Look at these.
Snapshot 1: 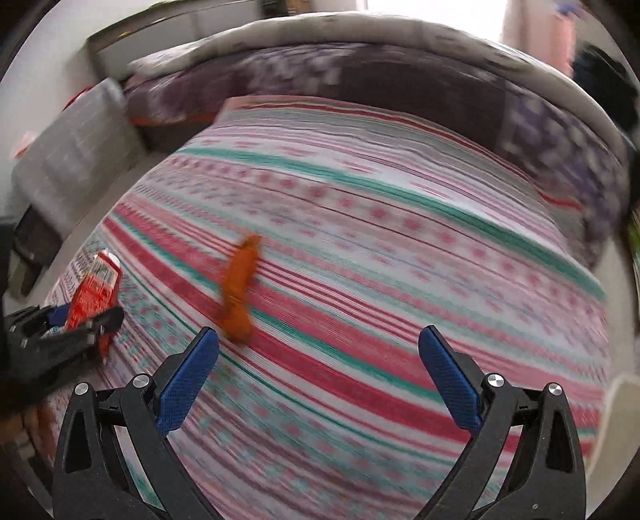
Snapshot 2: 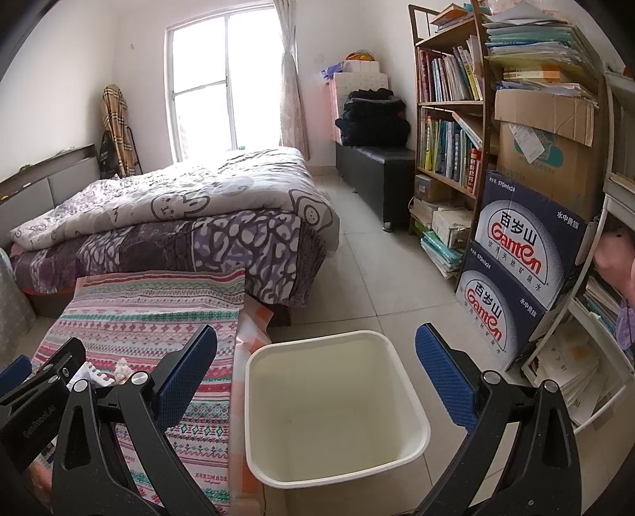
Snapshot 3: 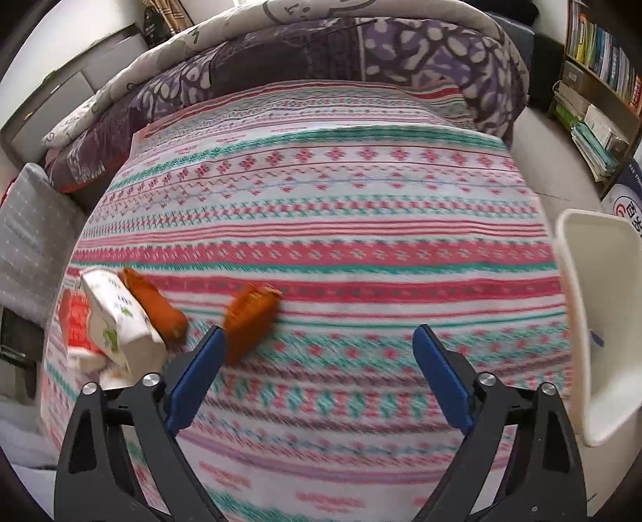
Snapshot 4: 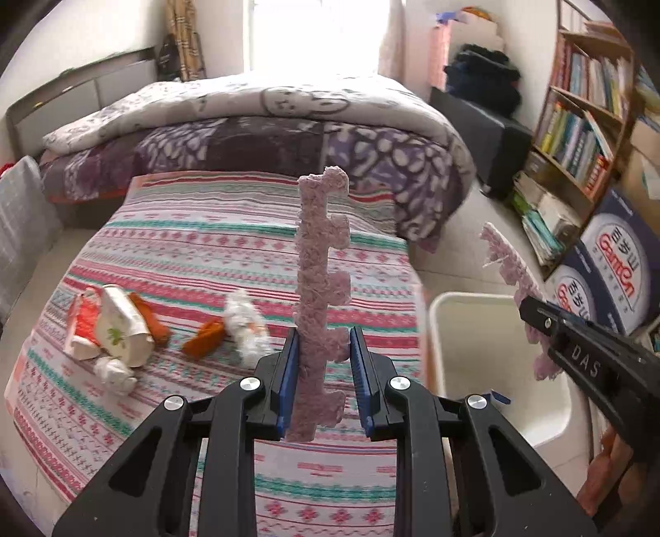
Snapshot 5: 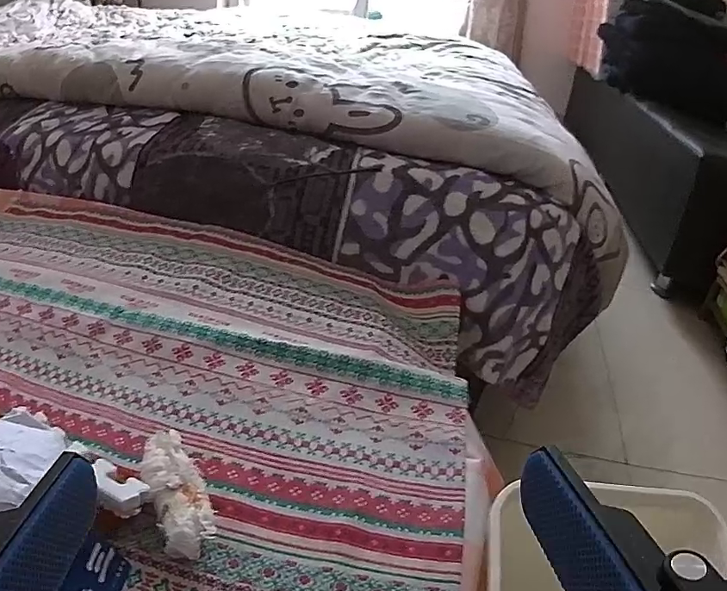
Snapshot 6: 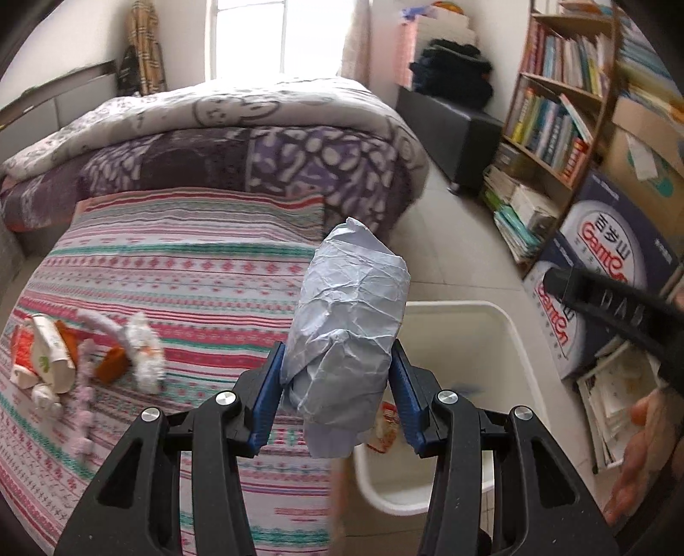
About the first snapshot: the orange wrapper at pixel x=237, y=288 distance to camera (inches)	6.1
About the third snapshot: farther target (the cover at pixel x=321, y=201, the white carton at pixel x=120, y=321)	cover
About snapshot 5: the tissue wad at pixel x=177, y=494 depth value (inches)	11.4
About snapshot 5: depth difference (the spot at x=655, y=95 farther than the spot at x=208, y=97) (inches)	31.5
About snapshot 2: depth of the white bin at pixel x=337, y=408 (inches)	18.0
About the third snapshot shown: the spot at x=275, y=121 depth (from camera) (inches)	9.9
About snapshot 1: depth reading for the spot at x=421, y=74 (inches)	10.1
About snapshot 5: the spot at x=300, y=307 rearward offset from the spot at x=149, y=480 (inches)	8.3
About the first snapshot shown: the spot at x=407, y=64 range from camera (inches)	10.3
